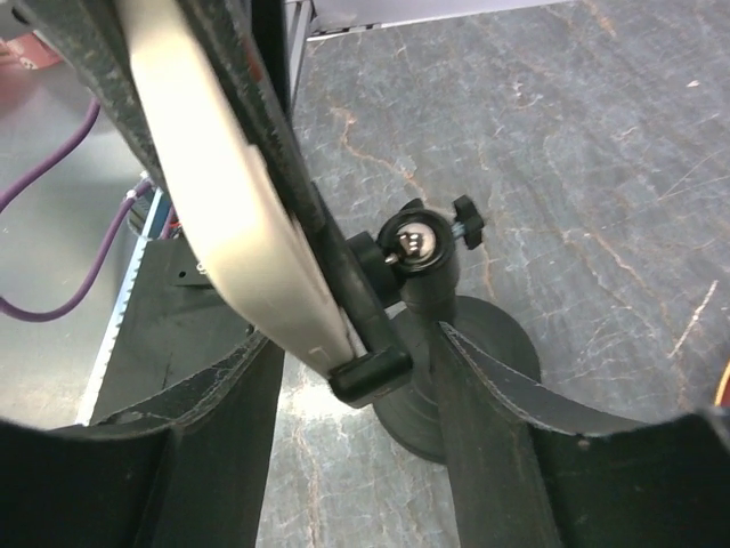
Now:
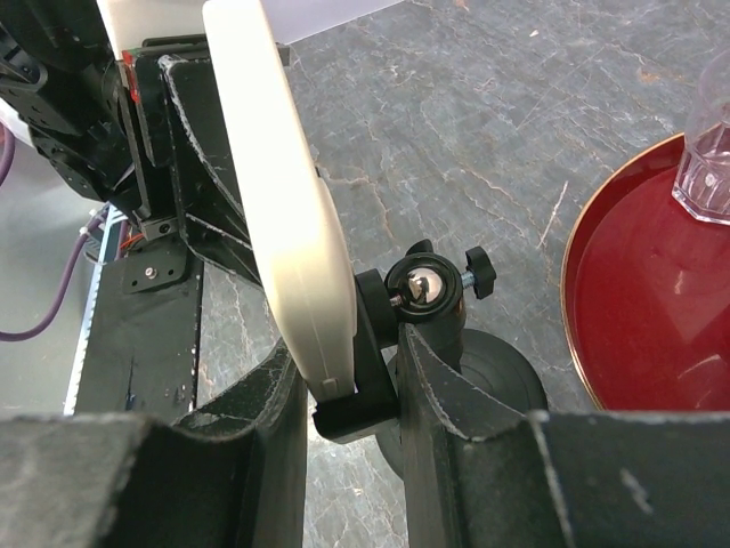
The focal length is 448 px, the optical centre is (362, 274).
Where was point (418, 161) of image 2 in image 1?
[534, 209]
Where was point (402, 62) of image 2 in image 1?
[527, 80]
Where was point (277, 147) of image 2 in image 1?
moved
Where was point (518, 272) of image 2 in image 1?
[642, 381]
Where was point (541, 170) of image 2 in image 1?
[684, 259]
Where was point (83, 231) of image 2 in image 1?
[131, 194]
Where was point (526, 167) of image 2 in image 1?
[666, 250]
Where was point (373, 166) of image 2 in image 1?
[480, 201]
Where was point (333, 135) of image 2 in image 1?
[436, 150]
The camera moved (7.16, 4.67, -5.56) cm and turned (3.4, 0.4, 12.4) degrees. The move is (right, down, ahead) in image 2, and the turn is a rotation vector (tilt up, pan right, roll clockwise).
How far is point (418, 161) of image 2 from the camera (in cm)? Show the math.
In image 1: (534, 209)
Lens distortion: small
With the camera's turn undone = (534, 209) rotated by (-3.4, -0.4, -12.4) degrees = (514, 201)
Parallax in x = 514 - 418 = 96 px
Pixels from centre = 514 - 362 = 152 px
Depth = (focal length · move right - pixels from centre · move ahead) / parallax = (448 · 7.16 - 152 · (-5.56)) / 96 = (3207.68 - (-845.12)) / 96 = 4052.8 / 96 = 42.2 cm
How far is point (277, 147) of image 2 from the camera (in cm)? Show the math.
In image 1: it moved, so can't triangulate
Depth ≈ 9.0 cm
